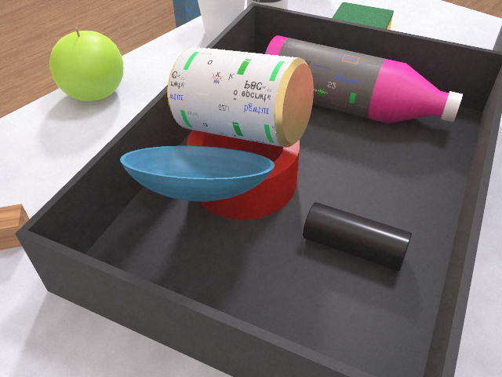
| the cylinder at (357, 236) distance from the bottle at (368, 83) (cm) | 19 |
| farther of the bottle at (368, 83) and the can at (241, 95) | bottle |
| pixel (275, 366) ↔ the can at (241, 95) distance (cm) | 20 |
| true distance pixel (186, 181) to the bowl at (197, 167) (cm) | 10 |
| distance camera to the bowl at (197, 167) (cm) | 42 |
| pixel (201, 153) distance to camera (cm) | 43 |
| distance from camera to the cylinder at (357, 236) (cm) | 40 |
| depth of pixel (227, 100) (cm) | 39 |
